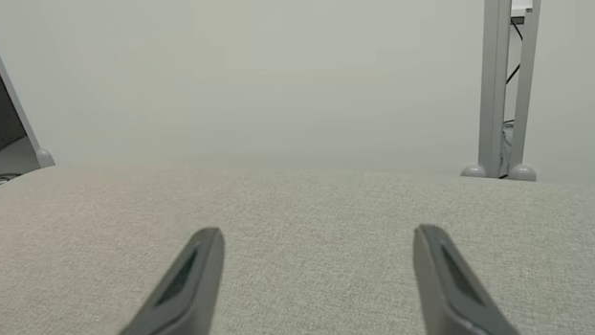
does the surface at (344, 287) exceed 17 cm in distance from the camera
yes
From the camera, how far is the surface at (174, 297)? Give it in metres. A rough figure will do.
About 0.09 m.
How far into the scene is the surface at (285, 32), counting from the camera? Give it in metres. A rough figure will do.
I'd say 0.76 m.
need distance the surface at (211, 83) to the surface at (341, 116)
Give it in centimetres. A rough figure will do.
~24 cm
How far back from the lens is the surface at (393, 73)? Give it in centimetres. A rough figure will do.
The surface at (393, 73) sits about 72 cm away.
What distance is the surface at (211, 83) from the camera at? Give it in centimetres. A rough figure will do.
Estimated at 86 cm.
